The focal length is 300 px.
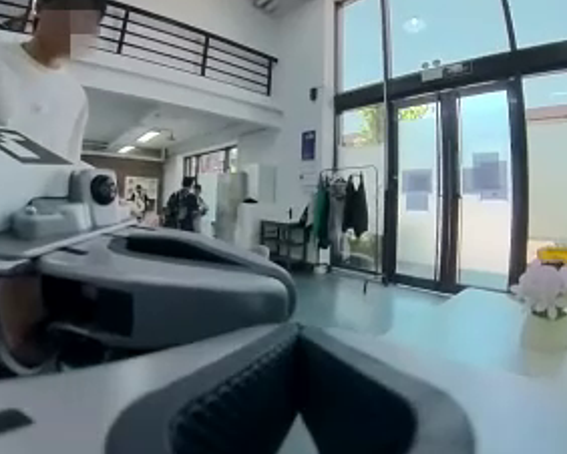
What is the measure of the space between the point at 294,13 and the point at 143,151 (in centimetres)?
427.5

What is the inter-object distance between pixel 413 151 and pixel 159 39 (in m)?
3.812

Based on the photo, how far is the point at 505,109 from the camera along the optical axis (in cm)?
259.8

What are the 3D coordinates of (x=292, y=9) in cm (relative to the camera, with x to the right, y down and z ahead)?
(10.2, -382.8, 451.2)

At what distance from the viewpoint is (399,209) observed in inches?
146.21

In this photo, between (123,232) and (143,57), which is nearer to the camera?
(123,232)

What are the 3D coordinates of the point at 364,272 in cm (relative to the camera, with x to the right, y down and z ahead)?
(112.0, 64.7, 414.9)

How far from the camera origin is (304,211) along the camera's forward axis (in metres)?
4.500

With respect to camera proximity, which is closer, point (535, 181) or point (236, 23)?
point (535, 181)

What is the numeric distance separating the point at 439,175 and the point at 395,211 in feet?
2.474

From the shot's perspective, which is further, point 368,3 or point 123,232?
point 368,3

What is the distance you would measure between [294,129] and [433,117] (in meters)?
2.151

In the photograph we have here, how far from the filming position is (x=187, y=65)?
157.53 inches

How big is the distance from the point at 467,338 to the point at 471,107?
3.203 metres

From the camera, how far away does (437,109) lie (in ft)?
10.504

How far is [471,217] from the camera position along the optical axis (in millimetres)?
3013

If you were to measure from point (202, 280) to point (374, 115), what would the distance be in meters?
4.240

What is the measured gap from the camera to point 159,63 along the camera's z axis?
371.0 centimetres

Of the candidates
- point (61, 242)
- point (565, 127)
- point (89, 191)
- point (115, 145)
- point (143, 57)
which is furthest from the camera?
point (115, 145)

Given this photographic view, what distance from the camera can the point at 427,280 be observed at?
3.453 m

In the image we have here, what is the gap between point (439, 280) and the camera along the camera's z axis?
10.903 feet

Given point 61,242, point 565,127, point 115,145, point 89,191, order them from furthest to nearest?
1. point 115,145
2. point 565,127
3. point 89,191
4. point 61,242

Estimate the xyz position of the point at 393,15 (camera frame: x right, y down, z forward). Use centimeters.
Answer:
(150.5, -292.9, 341.2)
